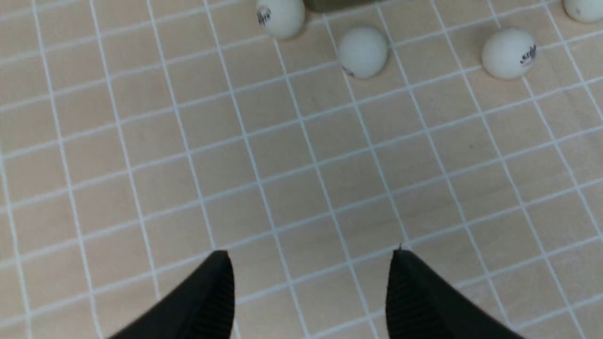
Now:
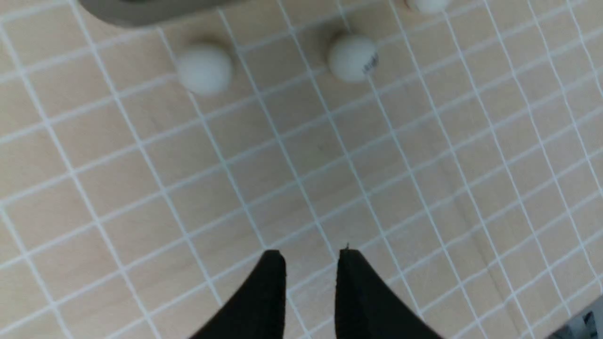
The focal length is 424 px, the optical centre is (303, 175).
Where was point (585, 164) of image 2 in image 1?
out of view
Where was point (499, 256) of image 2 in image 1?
out of view
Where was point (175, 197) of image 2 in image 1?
[325, 171]
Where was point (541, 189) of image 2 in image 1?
out of view
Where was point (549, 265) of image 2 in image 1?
out of view
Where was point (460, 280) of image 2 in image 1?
out of view
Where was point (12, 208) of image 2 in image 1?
[195, 157]
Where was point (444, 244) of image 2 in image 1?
out of view
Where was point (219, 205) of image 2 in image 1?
[364, 185]
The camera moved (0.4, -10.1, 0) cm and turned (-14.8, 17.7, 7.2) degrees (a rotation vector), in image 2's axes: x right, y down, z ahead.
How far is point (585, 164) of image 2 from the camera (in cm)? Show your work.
Same point in image 1: out of view, so can't triangulate
Depth ≈ 43.7 cm
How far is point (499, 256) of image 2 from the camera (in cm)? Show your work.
Same point in image 1: out of view, so can't triangulate
Depth ≈ 40.4 cm
